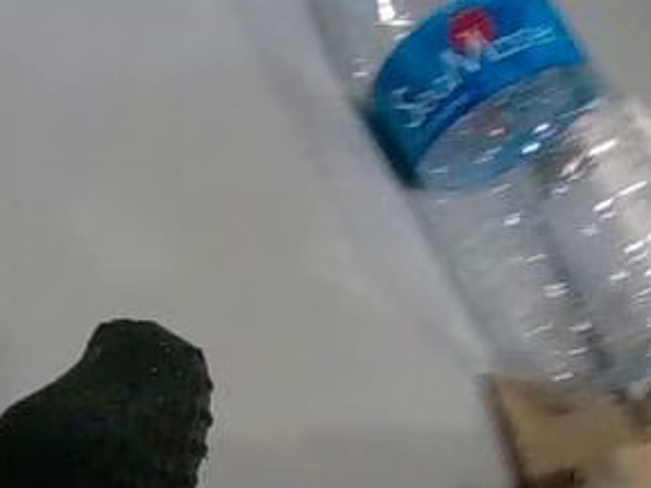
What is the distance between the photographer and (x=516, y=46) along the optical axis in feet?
0.644

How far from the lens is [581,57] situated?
8.21 inches

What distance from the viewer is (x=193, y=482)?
97 mm

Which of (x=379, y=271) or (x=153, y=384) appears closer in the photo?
(x=153, y=384)

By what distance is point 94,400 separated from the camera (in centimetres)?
8.1

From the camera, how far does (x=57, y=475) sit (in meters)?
0.071

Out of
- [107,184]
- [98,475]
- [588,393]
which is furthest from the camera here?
[588,393]

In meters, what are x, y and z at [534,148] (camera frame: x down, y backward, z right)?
(-0.021, -0.201, 0.046)

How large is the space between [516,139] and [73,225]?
100 millimetres

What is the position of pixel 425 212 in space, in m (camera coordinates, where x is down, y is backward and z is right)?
(-0.007, -0.212, 0.023)

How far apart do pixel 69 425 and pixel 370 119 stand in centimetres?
15.3

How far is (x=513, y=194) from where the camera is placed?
20.2 centimetres

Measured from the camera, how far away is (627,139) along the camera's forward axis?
0.209m

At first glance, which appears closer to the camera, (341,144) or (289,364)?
(289,364)

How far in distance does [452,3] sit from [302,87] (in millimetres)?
37

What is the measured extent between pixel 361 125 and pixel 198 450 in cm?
12.9

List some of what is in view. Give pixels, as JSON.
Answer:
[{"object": "water bottle", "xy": [516, 150]}]

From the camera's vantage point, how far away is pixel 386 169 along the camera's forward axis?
0.212 m
